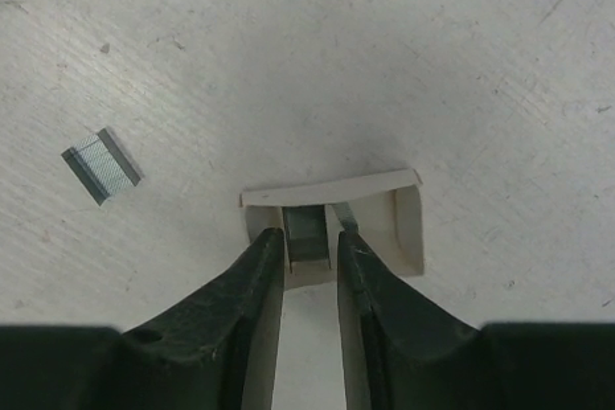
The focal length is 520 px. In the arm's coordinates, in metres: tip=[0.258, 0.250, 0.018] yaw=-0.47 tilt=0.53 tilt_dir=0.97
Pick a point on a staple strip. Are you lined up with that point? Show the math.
Staple strip: at (307, 224)
Where the gripper would land: (307, 224)
Offset right in the image ≈ 0.000 m
Offset up in the image ≈ 0.000 m
Image right, in the arm's axes = (cos(yaw), sin(yaw)) = (cos(-0.47), sin(-0.47)) = (0.892, -0.453)
Image up, in the arm's axes = (-sin(yaw), cos(yaw)) = (0.453, 0.892)
Move = offset right × image right + offset up × image up = 0.000 × (0.892, -0.453) + 0.000 × (0.453, 0.892) = (0.000, 0.000) m
New position = tip + move = (0.258, 0.250) + (0.000, 0.000) = (0.258, 0.250) m
Distance to move = √(0.000² + 0.000²) = 0.000 m
Lined up (within 0.02 m)? 0.000 < 0.02, so yes
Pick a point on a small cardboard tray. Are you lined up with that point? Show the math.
Small cardboard tray: at (405, 225)
Where the gripper would land: (307, 224)
Offset right in the image ≈ 0.030 m
Offset up in the image ≈ 0.000 m
Image right, in the arm's axes = (cos(yaw), sin(yaw)) = (cos(-0.47), sin(-0.47)) = (0.892, -0.453)
Image up, in the arm's axes = (-sin(yaw), cos(yaw)) = (0.453, 0.892)
Move = offset right × image right + offset up × image up = 0.030 × (0.892, -0.453) + 0.000 × (0.453, 0.892) = (0.027, -0.014) m
New position = tip + move = (0.258, 0.250) + (0.027, -0.014) = (0.285, 0.236) m
Distance to move = √(0.027² + (-0.014)²) = 0.030 m
Lined up (within 0.02 m)? 0.030 ≥ 0.02, so no
